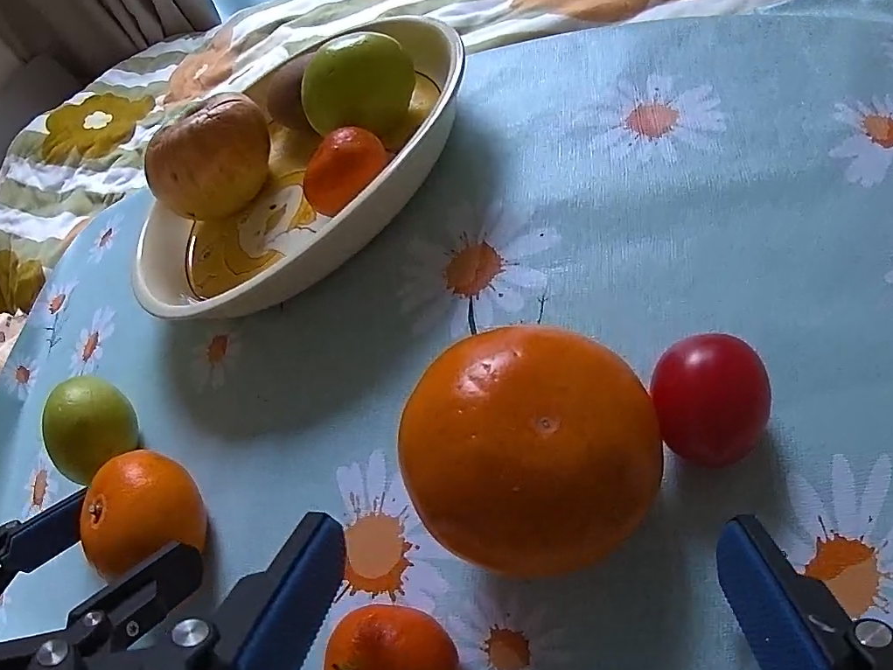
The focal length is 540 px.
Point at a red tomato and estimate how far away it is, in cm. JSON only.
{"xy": [712, 397], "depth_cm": 11.9}
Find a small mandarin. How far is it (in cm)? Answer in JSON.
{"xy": [393, 668], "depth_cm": 11.1}
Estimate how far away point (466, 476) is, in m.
0.11
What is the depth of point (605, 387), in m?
0.11
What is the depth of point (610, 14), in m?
0.53
